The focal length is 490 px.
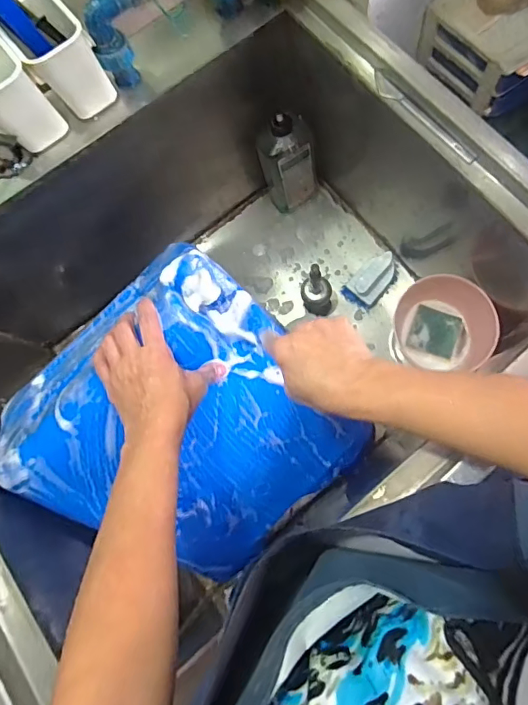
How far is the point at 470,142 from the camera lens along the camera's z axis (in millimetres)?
504

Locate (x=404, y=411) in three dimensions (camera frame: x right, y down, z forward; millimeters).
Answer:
(116, 43, 399)

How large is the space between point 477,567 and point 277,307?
72.5 centimetres

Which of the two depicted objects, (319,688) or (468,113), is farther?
(468,113)

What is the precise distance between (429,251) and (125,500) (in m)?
0.686

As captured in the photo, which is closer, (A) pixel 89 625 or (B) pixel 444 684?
(B) pixel 444 684

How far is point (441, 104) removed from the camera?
1.660ft

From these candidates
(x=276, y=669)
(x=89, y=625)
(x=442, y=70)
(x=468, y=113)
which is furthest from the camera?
(x=442, y=70)

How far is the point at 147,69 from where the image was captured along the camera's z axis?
0.603 m

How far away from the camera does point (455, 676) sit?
0.216 meters

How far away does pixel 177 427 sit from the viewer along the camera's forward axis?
485 mm

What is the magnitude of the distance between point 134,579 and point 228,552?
35.4 centimetres

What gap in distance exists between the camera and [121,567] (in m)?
0.391

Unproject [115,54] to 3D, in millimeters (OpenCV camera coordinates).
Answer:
(-171, -350, 536)

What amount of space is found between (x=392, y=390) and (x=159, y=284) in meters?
0.304

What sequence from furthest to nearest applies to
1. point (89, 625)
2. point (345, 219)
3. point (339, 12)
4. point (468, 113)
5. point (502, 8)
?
1. point (345, 219)
2. point (502, 8)
3. point (339, 12)
4. point (468, 113)
5. point (89, 625)

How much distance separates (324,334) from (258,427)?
0.232 metres

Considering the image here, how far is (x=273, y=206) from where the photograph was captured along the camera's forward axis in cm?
96.3

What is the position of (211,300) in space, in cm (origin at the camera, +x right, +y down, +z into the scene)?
(-5.6, -6.7, 56.5)

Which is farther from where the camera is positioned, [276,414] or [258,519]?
[258,519]

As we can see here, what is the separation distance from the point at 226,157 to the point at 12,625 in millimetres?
769

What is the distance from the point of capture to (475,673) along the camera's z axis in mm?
202

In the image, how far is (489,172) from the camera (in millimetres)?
503
